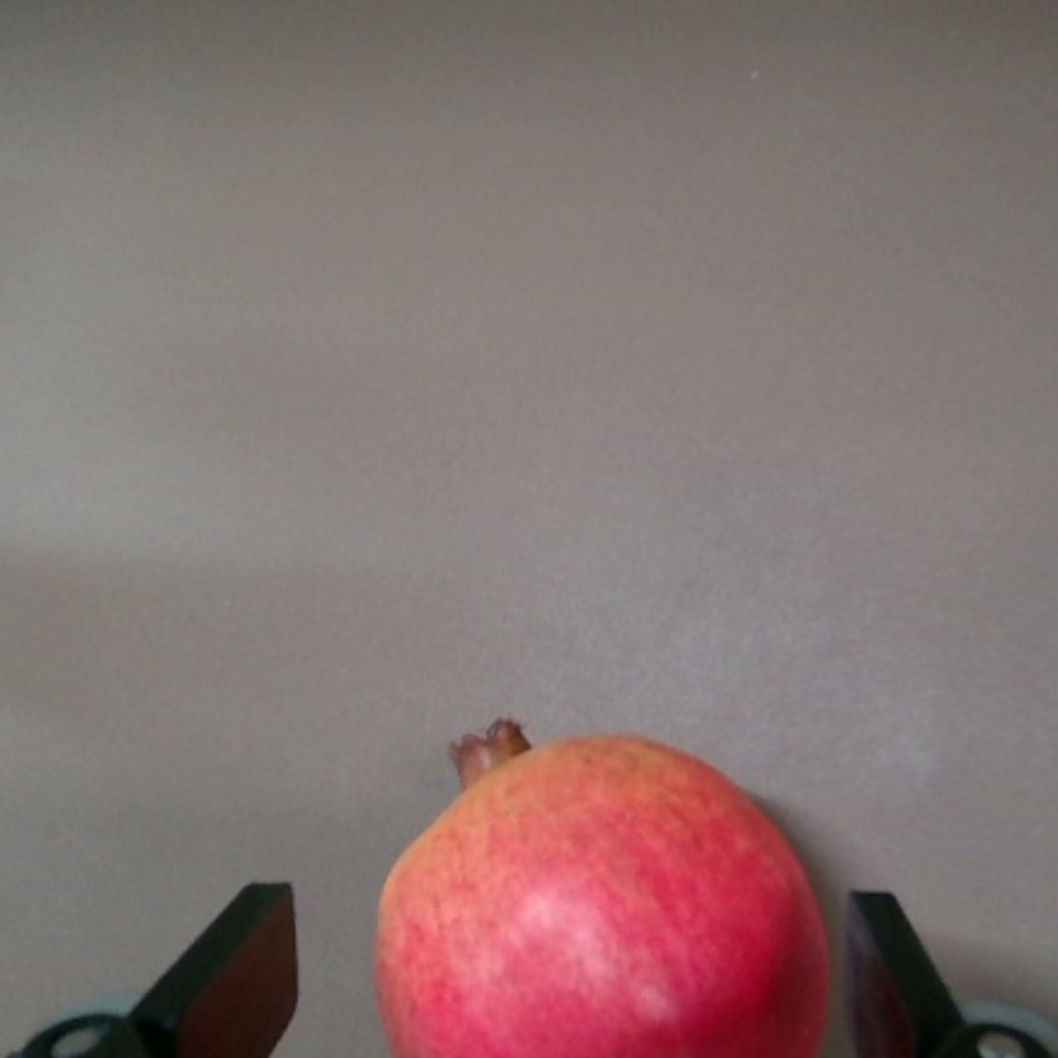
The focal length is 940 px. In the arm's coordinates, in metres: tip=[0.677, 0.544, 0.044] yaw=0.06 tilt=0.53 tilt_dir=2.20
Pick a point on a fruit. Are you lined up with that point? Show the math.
Fruit: at (604, 943)
Spot straight below the gripper: (578, 911)
Offset right in the picture ≈ 0.014 m
Offset up in the picture ≈ -0.004 m
Picture right, in the arm's axes = (cos(yaw), sin(yaw)) = (cos(0.06), sin(0.06)) = (0.998, 0.060)
Picture up, in the arm's axes = (-sin(yaw), cos(yaw)) = (-0.060, 0.998)
Move = offset right × picture right + offset up × picture up = 0.014 × (0.998, 0.060) + (-0.004) × (-0.060, 0.998) = (0.014, -0.003) m
Goal = tip + move = (0.677, 0.544) + (0.014, -0.003) = (0.691, 0.541) m
Distance to move = √(0.014² + (-0.003)²) = 0.014 m
Lined up (within 0.02 m)? 0.014 < 0.02, so yes
